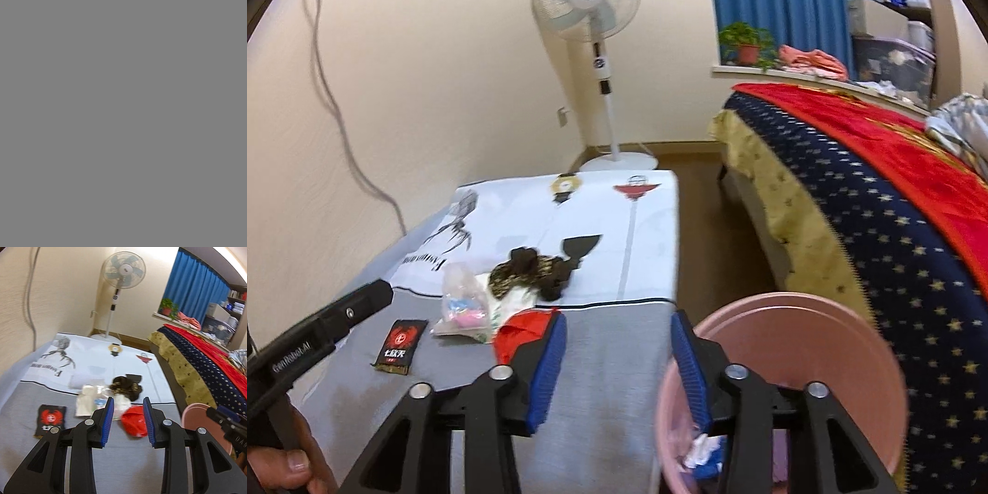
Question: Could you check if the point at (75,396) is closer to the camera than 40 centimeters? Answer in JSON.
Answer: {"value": true}

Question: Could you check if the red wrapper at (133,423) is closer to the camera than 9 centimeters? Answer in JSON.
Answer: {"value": false}

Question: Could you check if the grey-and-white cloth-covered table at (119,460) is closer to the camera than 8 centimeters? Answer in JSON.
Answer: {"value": false}

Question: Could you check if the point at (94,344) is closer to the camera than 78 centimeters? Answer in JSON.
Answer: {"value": true}

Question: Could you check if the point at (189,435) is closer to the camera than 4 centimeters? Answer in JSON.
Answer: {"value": false}

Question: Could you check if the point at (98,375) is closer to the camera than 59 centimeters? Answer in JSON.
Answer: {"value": true}

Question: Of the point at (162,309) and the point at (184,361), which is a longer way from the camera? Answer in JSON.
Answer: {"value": "point at (162,309)"}

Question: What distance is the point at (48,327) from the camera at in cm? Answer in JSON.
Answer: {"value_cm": 36.9}

